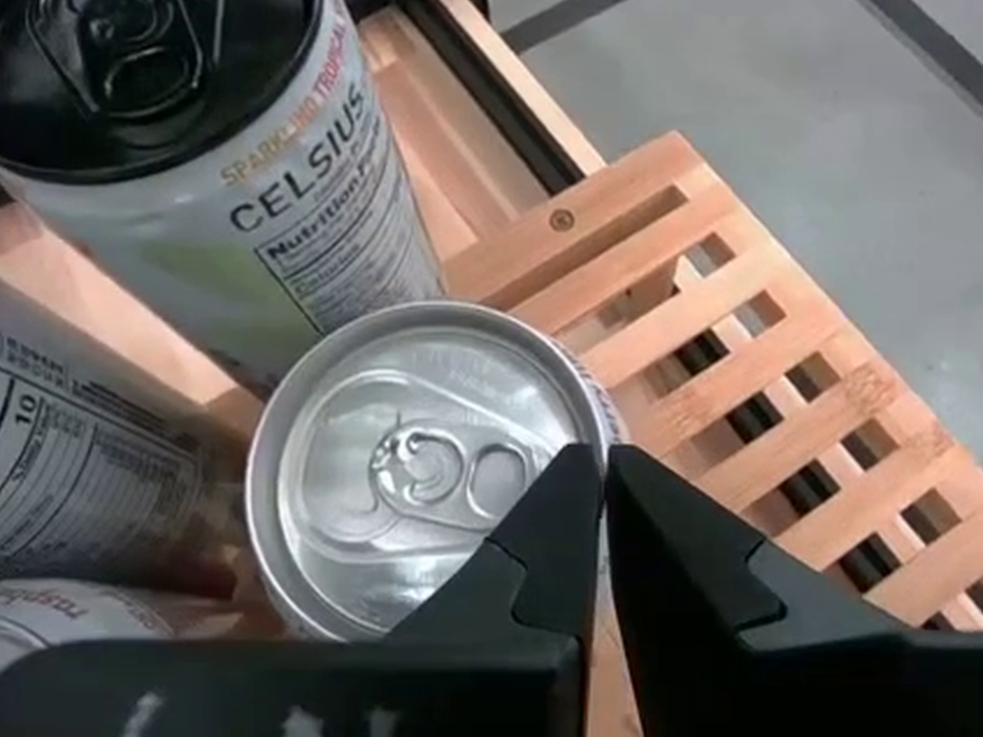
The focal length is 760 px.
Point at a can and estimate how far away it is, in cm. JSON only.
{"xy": [156, 91], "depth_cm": 10.1}
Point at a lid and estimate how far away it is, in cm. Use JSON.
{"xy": [124, 45], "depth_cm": 10.4}
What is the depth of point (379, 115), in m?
0.125
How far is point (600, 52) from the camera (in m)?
1.567
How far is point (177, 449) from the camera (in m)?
0.168
